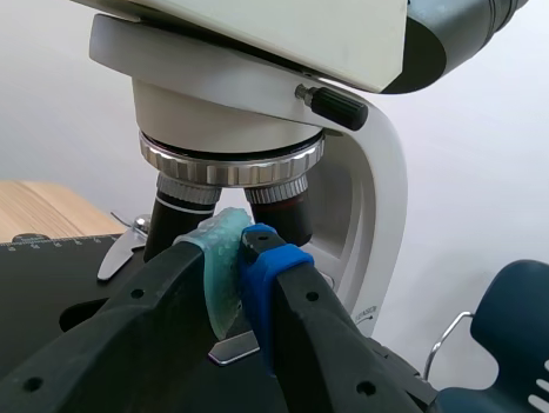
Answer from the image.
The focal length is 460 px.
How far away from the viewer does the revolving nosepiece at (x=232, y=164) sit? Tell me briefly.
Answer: The depth at the revolving nosepiece at (x=232, y=164) is 5.9 in.
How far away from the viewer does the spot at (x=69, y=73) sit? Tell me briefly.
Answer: The depth at the spot at (x=69, y=73) is 45.1 in.
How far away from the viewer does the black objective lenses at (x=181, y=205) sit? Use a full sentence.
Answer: The depth at the black objective lenses at (x=181, y=205) is 6.4 in.
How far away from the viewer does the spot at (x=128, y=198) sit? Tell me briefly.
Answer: The depth at the spot at (x=128, y=198) is 50.0 in.
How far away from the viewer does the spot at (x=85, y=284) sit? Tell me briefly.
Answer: The depth at the spot at (x=85, y=284) is 7.0 in.
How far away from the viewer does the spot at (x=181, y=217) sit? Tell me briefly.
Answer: The depth at the spot at (x=181, y=217) is 6.5 in.
